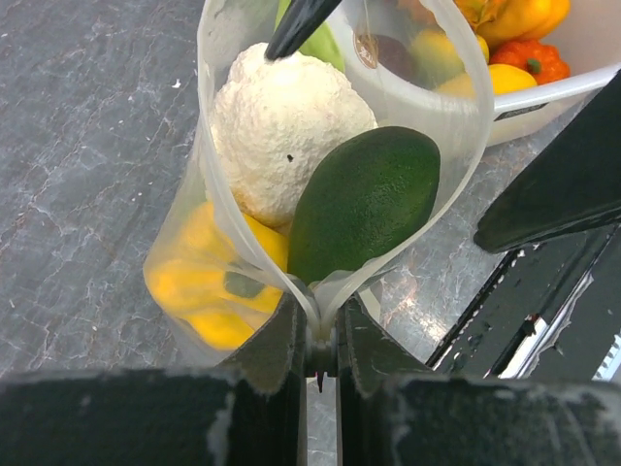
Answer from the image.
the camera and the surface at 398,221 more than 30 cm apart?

no

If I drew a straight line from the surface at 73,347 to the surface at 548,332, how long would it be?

40.6 cm

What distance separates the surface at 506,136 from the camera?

37.7 cm

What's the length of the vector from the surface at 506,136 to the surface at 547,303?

15.7 cm

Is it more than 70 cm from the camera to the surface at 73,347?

no

